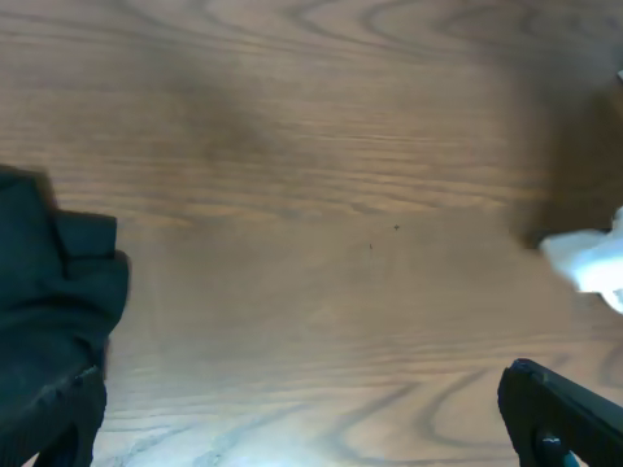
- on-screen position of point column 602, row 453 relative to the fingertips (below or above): Below.
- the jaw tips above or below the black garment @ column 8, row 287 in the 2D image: Below.
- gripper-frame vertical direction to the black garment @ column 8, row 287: Down.
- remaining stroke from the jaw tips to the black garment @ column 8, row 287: 19.7 cm.
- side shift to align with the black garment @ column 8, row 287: Left: 22.6 cm.
